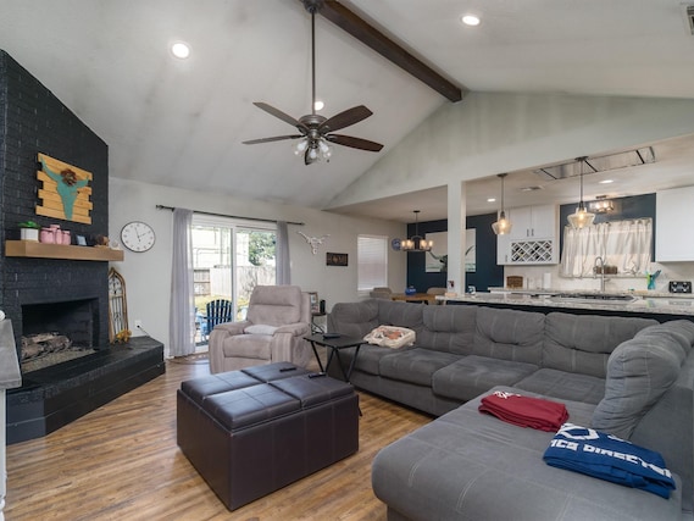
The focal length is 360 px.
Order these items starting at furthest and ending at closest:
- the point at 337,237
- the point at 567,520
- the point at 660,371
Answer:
the point at 337,237, the point at 660,371, the point at 567,520

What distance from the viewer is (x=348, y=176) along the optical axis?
605 centimetres

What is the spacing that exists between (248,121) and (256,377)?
3.11 metres

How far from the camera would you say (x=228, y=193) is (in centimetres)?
572

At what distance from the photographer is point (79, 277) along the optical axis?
375 centimetres

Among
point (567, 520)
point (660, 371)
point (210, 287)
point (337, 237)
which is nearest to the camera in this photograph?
point (567, 520)

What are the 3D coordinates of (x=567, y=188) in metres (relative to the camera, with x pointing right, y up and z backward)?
(3.38, 1.10, -5.46)

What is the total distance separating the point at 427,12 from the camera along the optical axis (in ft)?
8.63

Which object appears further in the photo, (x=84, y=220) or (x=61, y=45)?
(x=84, y=220)

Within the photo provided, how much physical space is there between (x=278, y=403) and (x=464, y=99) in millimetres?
4309

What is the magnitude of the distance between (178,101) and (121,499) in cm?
359

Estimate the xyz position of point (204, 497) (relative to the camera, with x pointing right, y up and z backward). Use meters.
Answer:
(-0.79, -1.32, -2.00)

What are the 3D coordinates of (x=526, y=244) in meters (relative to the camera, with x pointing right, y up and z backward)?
(3.48, 0.31, -6.91)

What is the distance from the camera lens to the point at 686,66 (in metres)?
2.42

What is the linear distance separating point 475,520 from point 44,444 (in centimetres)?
300

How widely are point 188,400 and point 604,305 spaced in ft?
11.6

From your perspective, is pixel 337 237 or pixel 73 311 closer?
pixel 73 311

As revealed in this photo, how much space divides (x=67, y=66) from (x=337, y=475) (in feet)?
13.3

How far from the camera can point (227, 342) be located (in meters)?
4.07

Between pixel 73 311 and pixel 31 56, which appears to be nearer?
pixel 31 56

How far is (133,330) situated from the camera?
4.87 meters

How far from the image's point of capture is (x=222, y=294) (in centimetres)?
580

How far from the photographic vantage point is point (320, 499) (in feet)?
6.46
